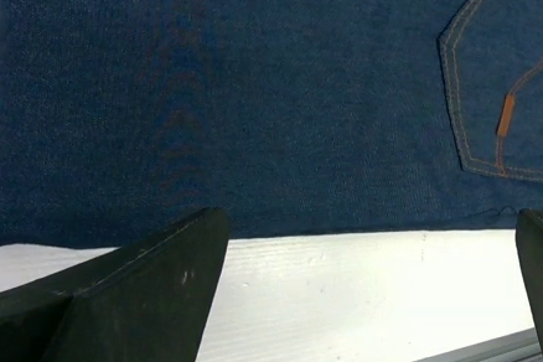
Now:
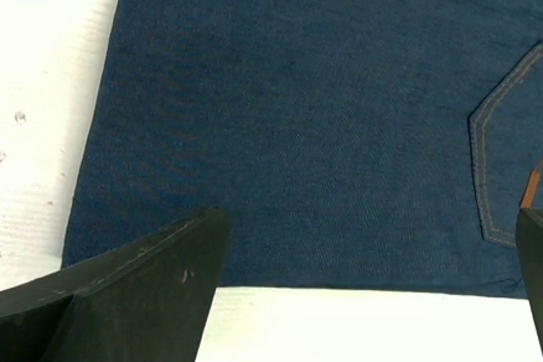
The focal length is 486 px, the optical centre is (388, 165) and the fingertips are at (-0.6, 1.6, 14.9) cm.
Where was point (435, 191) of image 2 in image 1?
[409, 121]
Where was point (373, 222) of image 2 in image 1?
[346, 159]
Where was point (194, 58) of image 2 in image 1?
out of view
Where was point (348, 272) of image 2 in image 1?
[324, 215]
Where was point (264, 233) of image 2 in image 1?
[226, 179]
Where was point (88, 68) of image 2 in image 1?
out of view
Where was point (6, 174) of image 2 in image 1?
out of view
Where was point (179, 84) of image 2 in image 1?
[100, 5]
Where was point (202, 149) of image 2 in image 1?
[139, 84]
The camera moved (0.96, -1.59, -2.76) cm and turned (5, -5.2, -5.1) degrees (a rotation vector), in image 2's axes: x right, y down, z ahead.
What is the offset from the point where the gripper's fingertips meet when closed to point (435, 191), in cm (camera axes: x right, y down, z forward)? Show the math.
In image 1: (409, 121)
Lens distortion: small
Corrected for the turn = (409, 121) rotated by (-5, 5.2, 5.1) degrees = (455, 167)
Shift in y = 167 - 191 = -24 px
Pixels from centre = 167 - 165 = 2 px
Depth = (focal length * move down - pixels from centre * move ahead) / shift = (486 * (-1.59) - 2 * (-2.76)) / (-24) = (-772.74 - (-5.52)) / (-24) = -767.22 / (-24) = 32.0 cm
Right of the camera = (x - centre x) * depth / focal length = (435 - 388) * 32.0 / 486 = 3.1 cm
Down from the camera = (y - centre y) * depth / focal length = (191 - 165) * 32.0 / 486 = 1.7 cm
From the fingertips = (right, down, depth) - fingertips = (3.1, 1.7, 32.0) - (-0.6, 1.6, 14.9) = (3.7, 0.1, 17.1) cm
Between the fingers? no
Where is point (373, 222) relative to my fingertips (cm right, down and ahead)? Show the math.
In image 1: (346, 159)
Lens distortion: small
Corrected for the turn = (346, 159) rotated by (-5, 5.2, 5.1) degrees = (389, 200)
Shift in y = 200 - 222 = -22 px
Pixels from centre = 200 - 165 = 35 px
Depth = (focal length * move down - pixels from centre * move ahead) / shift = (486 * (-1.59) - 35 * (-2.76)) / (-22) = (-772.74 - (-96.6)) / (-22) = -676.14 / (-22) = 30.7 cm
Right of the camera = (x - centre x) * depth / focal length = (373 - 388) * 30.7 / 486 = -0.9 cm
Down from the camera = (y - centre y) * depth / focal length = (222 - 165) * 30.7 / 486 = 3.6 cm
From the fingertips = (right, down, depth) - fingertips = (-0.9, 3.6, 30.7) - (-0.6, 1.6, 14.9) = (-0.3, 2.0, 15.8) cm
Between the fingers? no
